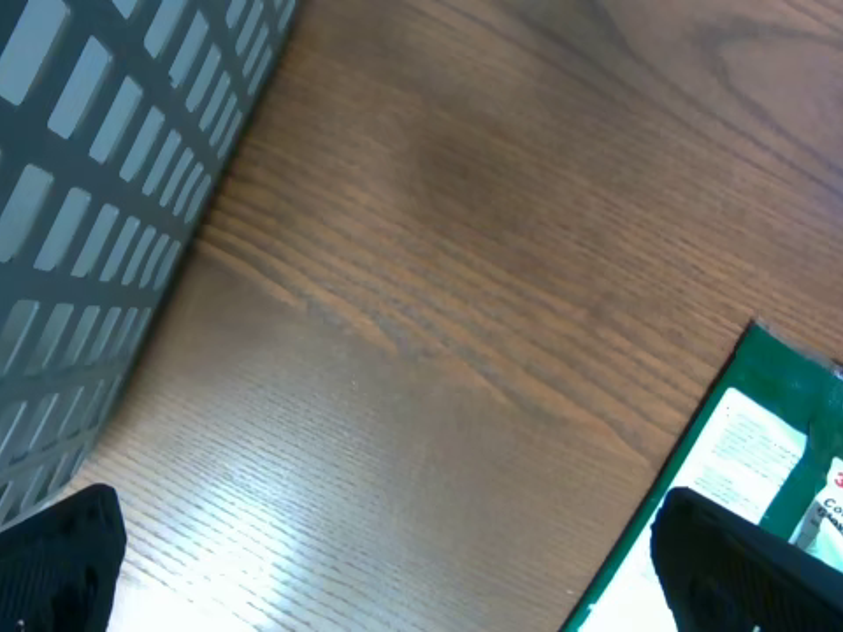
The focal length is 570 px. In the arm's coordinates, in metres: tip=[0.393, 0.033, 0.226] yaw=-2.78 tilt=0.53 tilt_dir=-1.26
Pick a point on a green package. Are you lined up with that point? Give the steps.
Green package: pixel (803, 450)
Spot straight below the gripper: (366, 406)
Offset right in the picture ≈ 0.248 m
Offset up in the picture ≈ -0.021 m
Picture right, in the arm's axes = (cos(yaw), sin(yaw)) = (cos(-2.78), sin(-2.78)) = (-0.935, -0.354)
Picture up, in the arm's axes = (-sin(yaw), cos(yaw)) = (0.354, -0.935)
Move = offset right * picture right + offset up * picture up = 0.248 * (-0.935, -0.354) + (-0.021) * (0.354, -0.935) = (-0.239, -0.068) m
Target = tip + move = (0.393, 0.033) + (-0.239, -0.068) = (0.154, -0.035) m
Length of the move = sqrt((-0.239)^2 + (-0.068)^2) = 0.248 m
Lined up (within 0.02 m)? 0.248 >= 0.02, so no
